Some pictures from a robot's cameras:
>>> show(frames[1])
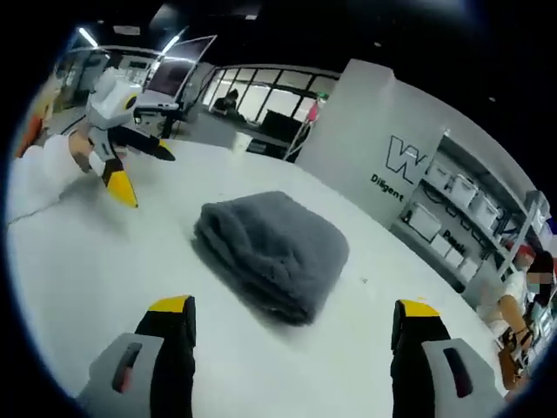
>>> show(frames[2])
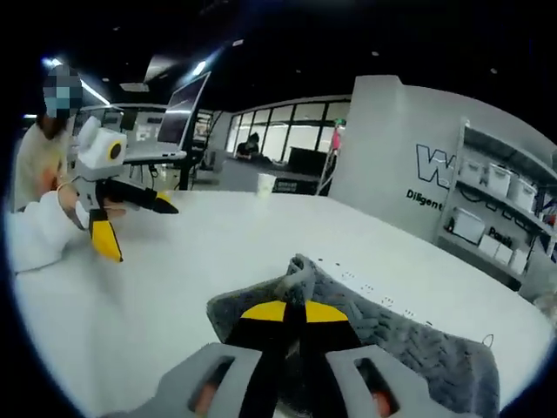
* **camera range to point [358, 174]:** 2475 millimetres
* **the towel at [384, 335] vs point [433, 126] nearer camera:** the towel at [384, 335]
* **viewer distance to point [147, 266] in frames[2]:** 191 millimetres
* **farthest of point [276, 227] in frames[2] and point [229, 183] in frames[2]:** point [229, 183] in frames[2]
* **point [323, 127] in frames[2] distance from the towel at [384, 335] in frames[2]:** 4027 millimetres
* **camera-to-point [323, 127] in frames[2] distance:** 3553 millimetres
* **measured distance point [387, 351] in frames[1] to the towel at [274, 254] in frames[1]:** 224 millimetres
